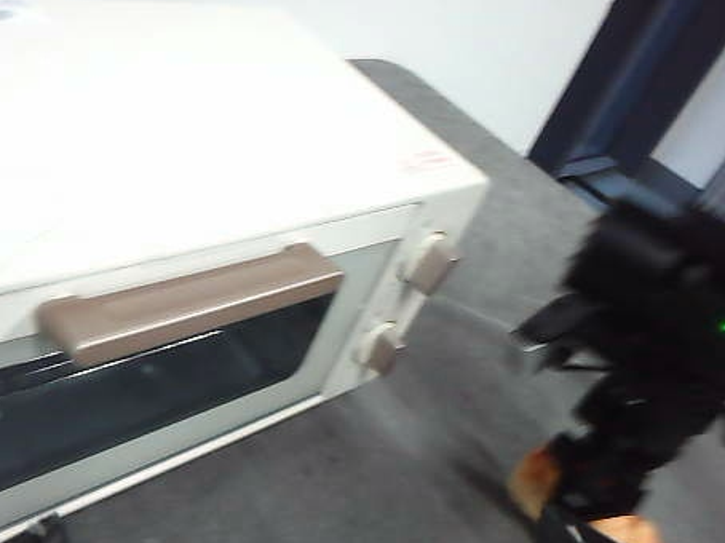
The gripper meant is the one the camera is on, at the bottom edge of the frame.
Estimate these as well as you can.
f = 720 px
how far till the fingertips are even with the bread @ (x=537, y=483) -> roughly 0.332 m
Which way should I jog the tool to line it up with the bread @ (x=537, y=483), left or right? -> right
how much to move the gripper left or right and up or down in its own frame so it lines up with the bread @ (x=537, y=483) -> 0.157 m right; 0.183 m down
